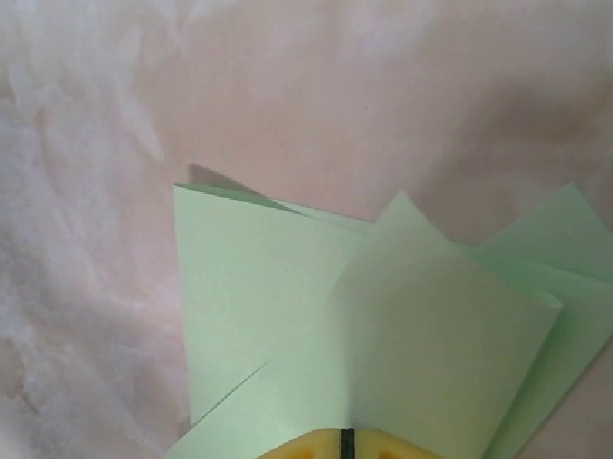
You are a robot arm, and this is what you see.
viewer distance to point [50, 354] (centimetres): 18.3
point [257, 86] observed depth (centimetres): 9.3
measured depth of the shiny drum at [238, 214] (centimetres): Not in the image
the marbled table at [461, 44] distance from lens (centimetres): 6.7
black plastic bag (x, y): Not in the image
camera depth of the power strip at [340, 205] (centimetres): No power strip in this image
